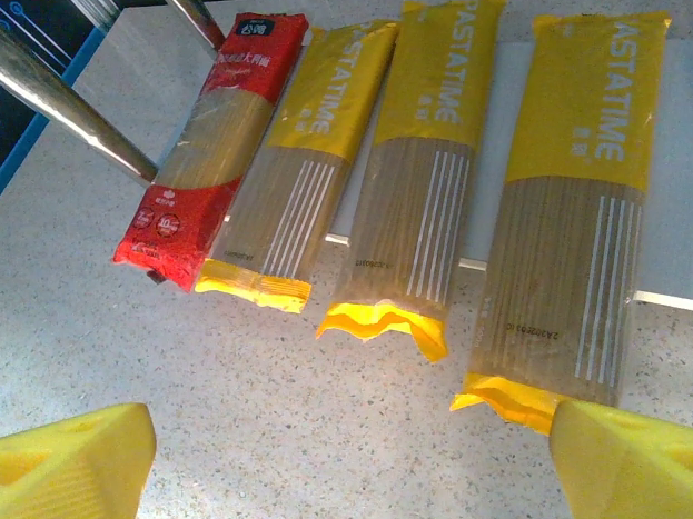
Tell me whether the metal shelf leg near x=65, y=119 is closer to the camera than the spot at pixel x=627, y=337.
No

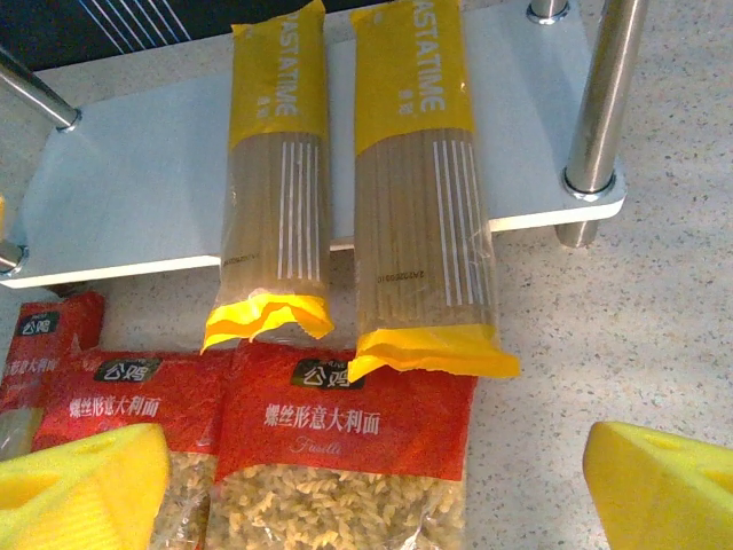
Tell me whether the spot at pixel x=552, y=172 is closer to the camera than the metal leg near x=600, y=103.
No

